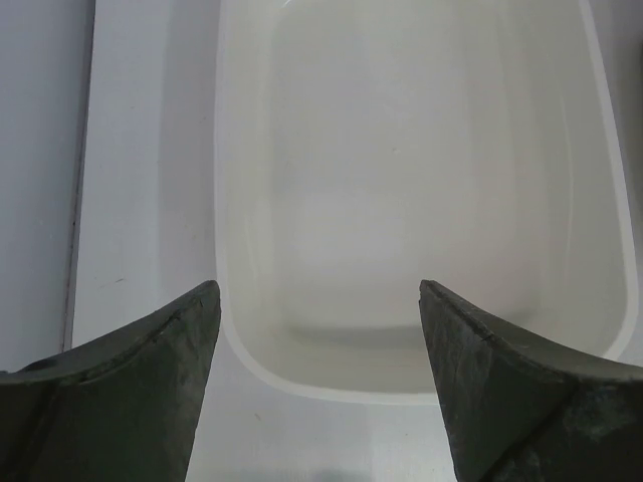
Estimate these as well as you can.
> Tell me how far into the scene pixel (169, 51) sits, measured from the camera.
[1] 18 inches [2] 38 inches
[1]
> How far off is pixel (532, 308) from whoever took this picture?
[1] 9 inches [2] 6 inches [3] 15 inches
[3]
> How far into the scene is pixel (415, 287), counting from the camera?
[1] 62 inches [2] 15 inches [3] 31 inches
[2]
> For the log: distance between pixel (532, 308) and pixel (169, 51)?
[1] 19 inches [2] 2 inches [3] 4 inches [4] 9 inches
[1]
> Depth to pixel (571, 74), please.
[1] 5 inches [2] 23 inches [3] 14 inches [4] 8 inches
[3]
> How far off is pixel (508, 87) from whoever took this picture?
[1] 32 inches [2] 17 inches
[2]
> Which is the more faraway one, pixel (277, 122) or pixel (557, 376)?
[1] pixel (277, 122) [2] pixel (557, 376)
[1]
